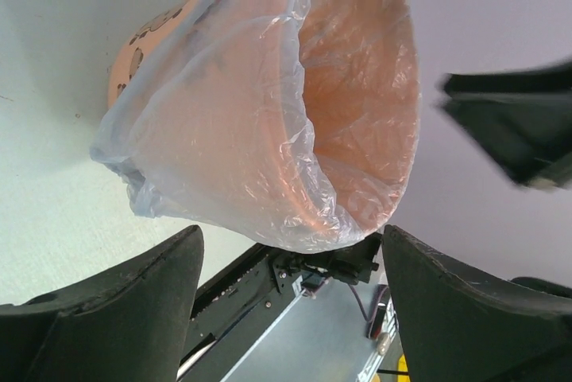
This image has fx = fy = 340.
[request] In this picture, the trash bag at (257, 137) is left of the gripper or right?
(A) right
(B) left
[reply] (B) left
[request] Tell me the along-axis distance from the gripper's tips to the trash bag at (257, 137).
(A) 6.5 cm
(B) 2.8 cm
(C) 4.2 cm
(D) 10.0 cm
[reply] (A) 6.5 cm
